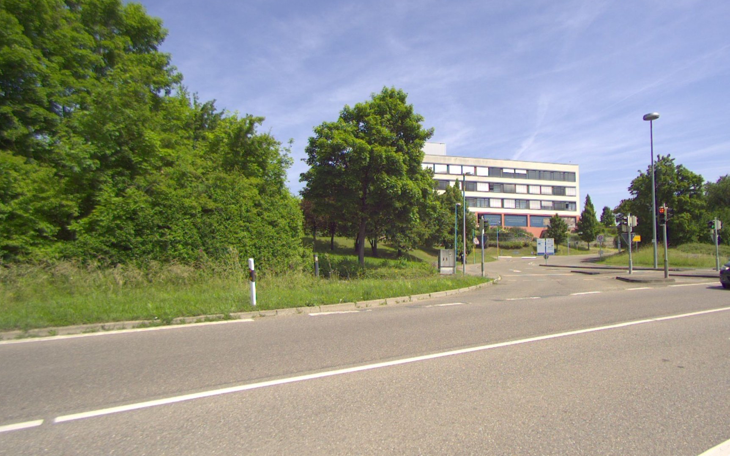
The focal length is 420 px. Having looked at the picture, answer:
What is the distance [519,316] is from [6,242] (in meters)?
14.7

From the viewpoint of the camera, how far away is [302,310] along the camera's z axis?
9045 millimetres

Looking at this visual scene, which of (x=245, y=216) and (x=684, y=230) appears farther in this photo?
(x=684, y=230)

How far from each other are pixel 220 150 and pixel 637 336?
1917cm

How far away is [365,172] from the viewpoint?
854 inches

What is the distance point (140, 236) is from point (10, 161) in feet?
14.6

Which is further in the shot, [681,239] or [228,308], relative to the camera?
[681,239]

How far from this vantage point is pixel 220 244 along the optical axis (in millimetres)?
15258

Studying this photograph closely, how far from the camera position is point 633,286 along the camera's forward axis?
13.9 meters

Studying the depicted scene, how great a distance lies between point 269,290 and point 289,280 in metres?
1.44

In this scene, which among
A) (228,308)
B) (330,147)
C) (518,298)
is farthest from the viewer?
(330,147)

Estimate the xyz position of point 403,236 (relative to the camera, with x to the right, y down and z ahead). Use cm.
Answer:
(376, 82, 4060)

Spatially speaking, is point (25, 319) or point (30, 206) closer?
point (25, 319)

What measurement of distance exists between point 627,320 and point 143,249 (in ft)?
46.2

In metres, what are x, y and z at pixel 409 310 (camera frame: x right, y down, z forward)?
(0.95, 1.71, 8.83)

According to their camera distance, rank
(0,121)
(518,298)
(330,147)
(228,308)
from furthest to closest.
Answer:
(330,147) → (0,121) → (518,298) → (228,308)

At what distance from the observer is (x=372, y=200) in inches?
871

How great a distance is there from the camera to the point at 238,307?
8.52 meters

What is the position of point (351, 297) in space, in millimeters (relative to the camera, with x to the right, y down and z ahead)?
(-308, 1598, 9962)

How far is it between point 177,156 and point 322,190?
8.02 metres

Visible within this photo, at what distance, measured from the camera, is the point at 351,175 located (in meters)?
19.6

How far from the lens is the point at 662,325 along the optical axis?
7.23m

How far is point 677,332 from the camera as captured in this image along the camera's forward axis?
22.1ft
